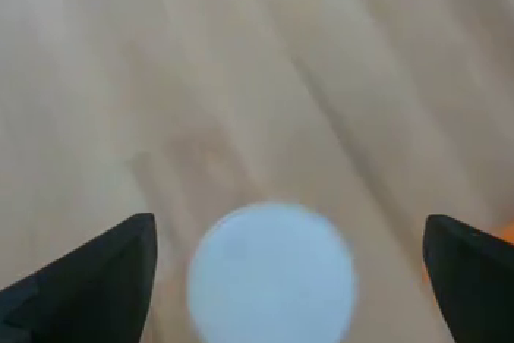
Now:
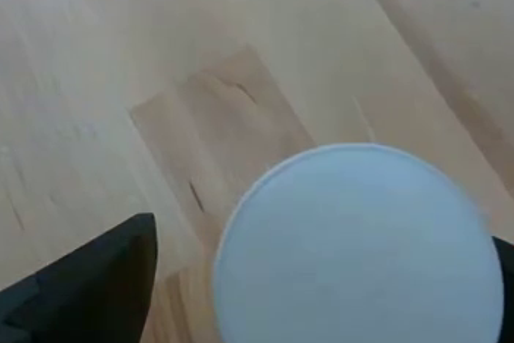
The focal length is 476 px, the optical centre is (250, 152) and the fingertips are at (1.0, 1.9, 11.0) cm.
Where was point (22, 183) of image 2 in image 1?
[44, 212]
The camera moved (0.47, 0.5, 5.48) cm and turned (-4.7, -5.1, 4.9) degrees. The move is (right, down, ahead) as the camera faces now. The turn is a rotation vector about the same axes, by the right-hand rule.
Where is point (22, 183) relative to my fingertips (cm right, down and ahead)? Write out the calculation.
Same point in image 1: (44, 212)
Lens distortion: small
Without the rotation = (44, 212) rotated by (4.7, 5.1, -4.9) degrees = (98, 186)
Parallax in x = 98 − 22 = 76 px
Pixels from centre = 98 − 250 = -152 px
Depth = (focal length × move right − pixels from centre × move ahead) / parallax = (476 × 0.47 − (-152) × 5.48) / 76 = (223.72 − (-832.96)) / 76 = 1056.68 / 76 = 13.9 cm
Right of the camera = (x − centre x) × depth / focal length = (22 − 250) × 13.9 / 476 = -6.7 cm
Down from the camera = (y − centre y) × depth / focal length = (183 − 152) × 13.9 / 476 = 0.9 cm
From the fingertips = (right, down, depth) − fingertips = (-6.7, 0.9, 13.9) − (1.0, 1.9, 11.0) = (-7.7, -1.0, 2.9) cm
Would closing now pinch that exact spot? no
